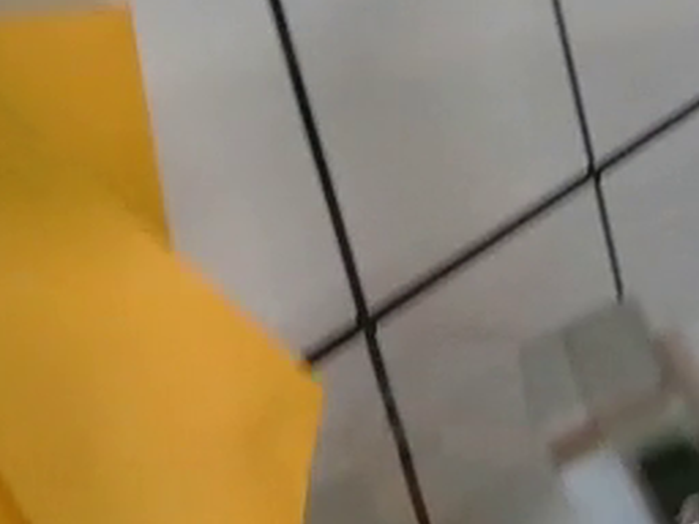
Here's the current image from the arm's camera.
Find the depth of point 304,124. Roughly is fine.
0.22 meters.
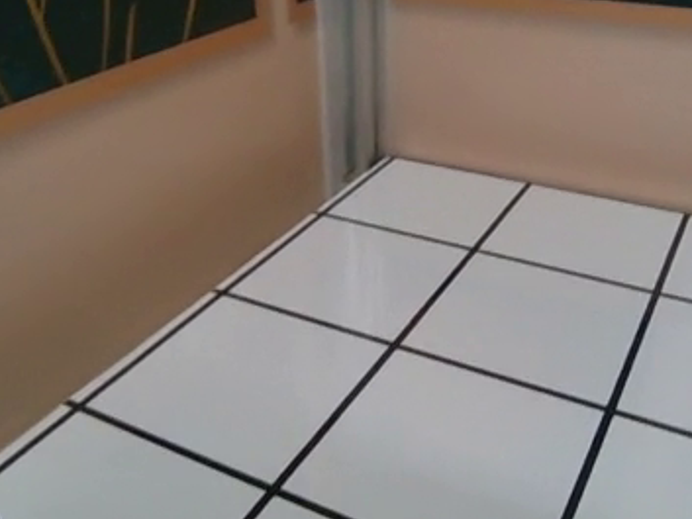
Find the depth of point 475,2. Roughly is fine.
0.51 meters.
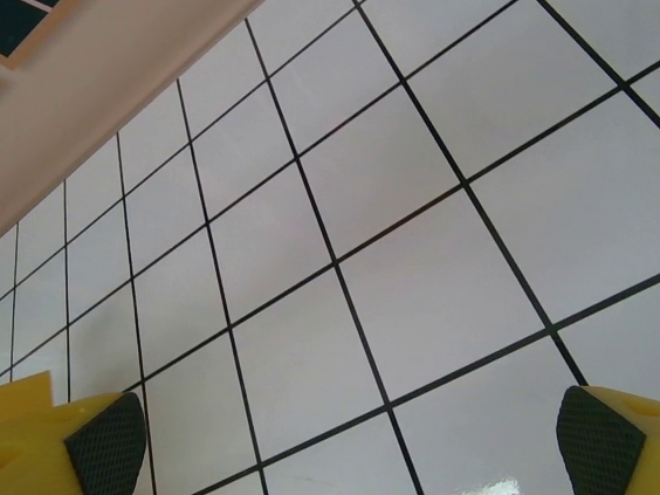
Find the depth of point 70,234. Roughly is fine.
0.52 meters.
